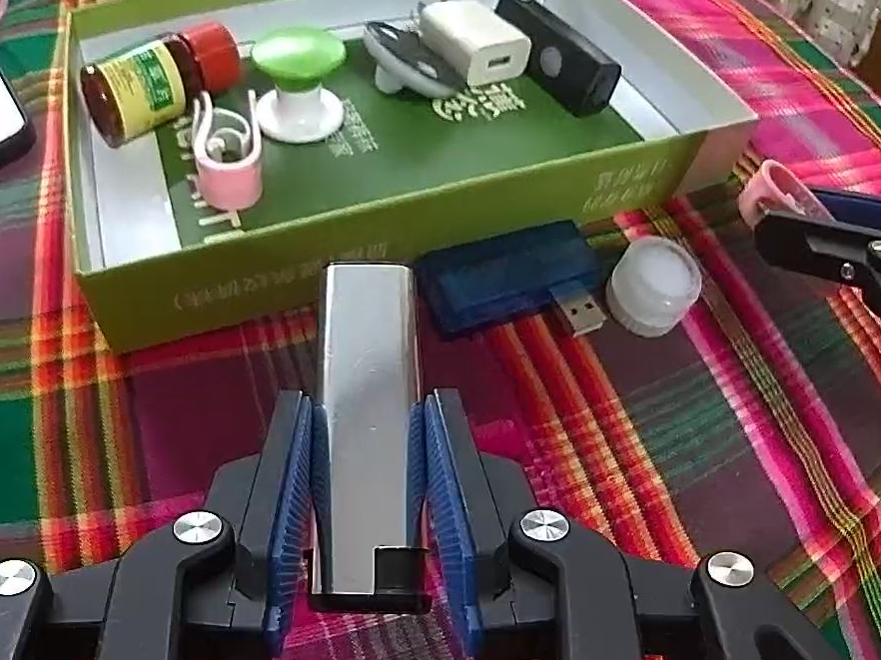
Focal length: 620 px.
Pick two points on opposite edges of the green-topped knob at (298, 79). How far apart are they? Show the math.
Physical size: about 4.2 cm
Edges: (298, 26), (298, 143)
Apparent size = 143 - 26 = 117 px
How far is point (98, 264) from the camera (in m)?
0.17
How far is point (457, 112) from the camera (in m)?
0.23
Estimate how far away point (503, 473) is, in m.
0.09
